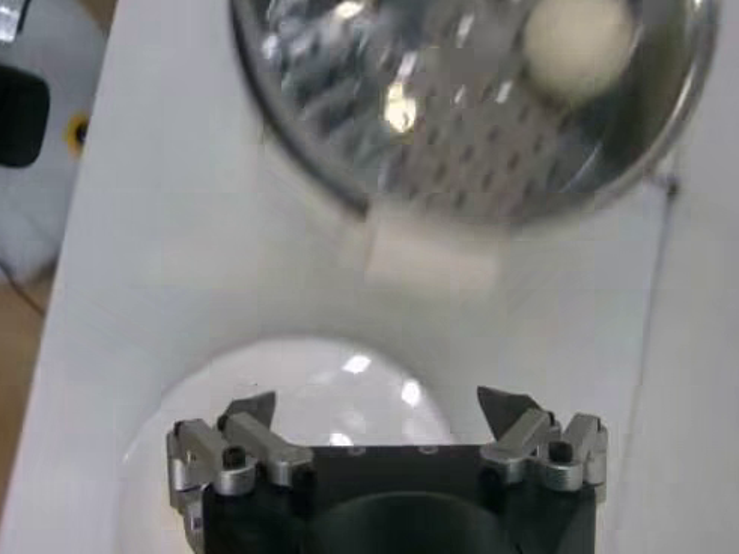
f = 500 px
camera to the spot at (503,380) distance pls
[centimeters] Roughly 50.4 cm.
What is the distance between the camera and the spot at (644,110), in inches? Roughly 13.2 in.
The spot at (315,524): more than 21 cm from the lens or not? No.
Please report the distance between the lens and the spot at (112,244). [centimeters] Roughly 42.6 cm.
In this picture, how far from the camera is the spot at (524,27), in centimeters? Roughly 34.6 cm.
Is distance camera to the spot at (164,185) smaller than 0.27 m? No.
